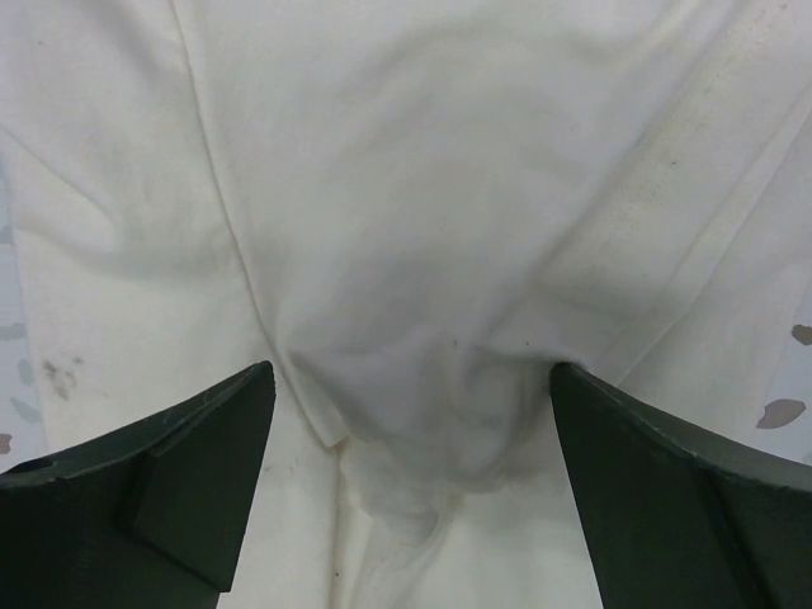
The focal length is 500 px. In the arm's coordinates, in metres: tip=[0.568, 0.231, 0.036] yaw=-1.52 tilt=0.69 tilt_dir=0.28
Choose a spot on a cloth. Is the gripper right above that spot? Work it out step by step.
Cloth: at (412, 203)
Going straight down, the gripper lands at: (413, 368)
Error right in the picture ≈ 0.000 m
Error up in the picture ≈ 0.050 m
Picture right, in the arm's axes = (cos(yaw), sin(yaw)) = (cos(-1.52), sin(-1.52)) = (0.051, -0.999)
Picture up, in the arm's axes = (-sin(yaw), cos(yaw)) = (0.999, 0.051)
Move = error right × picture right + error up × picture up = 0.000 × (0.051, -0.999) + 0.050 × (0.999, 0.051) = (0.050, 0.003) m
New position = tip + move = (0.568, 0.231) + (0.050, 0.003) = (0.618, 0.234) m
Distance to move = √(0.050² + 0.003²) = 0.050 m
Lined up (within 0.02 m)? 0.050 ≥ 0.02, so no
